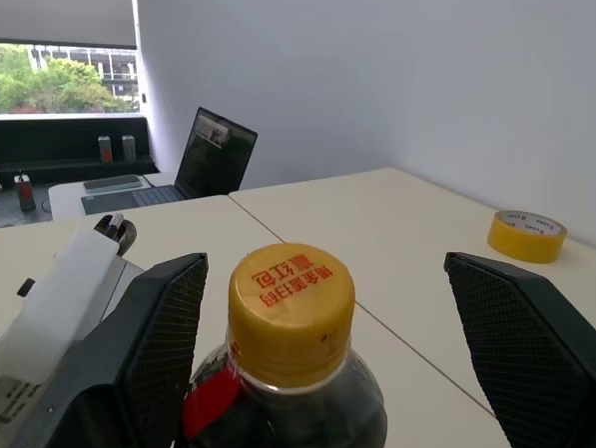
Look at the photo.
Query: how about the surface at (556,434), is it farther than 10 cm from the camera
Yes or no?
Result: No.
Query: The yellow cap at (292,305) — depth?
Result: It's roughly 7.7 cm from the lens.
Query: Which of the surface at (144,201) and the surface at (486,199) is at the greater distance from the camera?
Result: That's the surface at (144,201).
Query: distance from the surface at (486,199) to the yellow cap at (292,305)?
Result: Somewhere around 67.1 cm.
Query: please estimate depth for the surface at (318,270)
Result: That's 8.4 cm.
